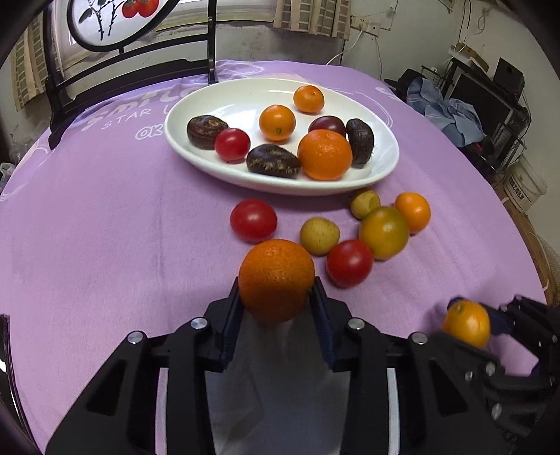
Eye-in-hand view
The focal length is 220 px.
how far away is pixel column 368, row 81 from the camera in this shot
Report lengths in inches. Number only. 16.0
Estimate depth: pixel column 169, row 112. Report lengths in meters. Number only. 0.184
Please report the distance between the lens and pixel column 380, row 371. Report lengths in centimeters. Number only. 5.1
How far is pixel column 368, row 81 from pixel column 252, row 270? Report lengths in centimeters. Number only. 55.4
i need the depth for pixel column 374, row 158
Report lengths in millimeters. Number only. 203
